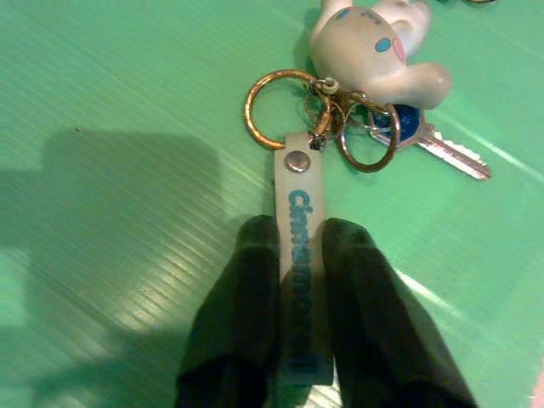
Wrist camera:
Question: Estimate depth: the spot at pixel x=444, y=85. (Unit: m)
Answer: 0.100 m

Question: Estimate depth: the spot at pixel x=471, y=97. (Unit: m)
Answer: 0.130 m

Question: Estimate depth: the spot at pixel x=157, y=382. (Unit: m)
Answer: 0.093 m

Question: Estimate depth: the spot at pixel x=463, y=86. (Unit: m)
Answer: 0.131 m

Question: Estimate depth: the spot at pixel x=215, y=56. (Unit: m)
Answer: 0.120 m

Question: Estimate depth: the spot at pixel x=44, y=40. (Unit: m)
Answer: 0.115 m

